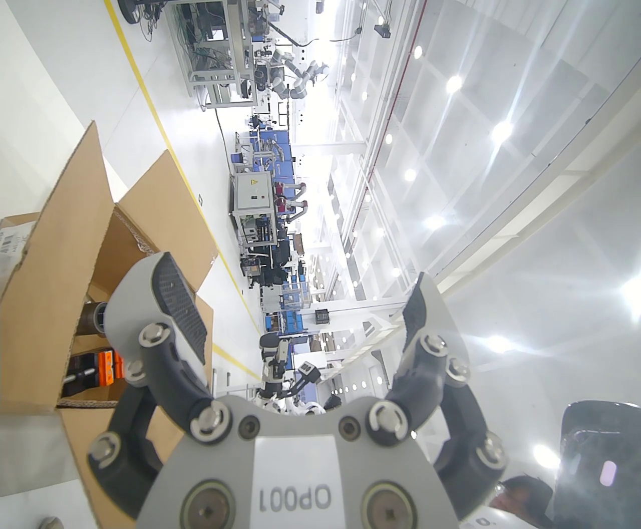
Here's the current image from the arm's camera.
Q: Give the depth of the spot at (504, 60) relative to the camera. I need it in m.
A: 2.780 meters
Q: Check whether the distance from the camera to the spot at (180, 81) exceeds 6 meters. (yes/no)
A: no
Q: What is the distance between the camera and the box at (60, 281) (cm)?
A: 19.0 centimeters
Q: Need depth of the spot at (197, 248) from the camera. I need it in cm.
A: 50.5 centimeters
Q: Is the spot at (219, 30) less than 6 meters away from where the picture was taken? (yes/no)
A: yes
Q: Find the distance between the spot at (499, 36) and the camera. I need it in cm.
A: 275.3 centimeters
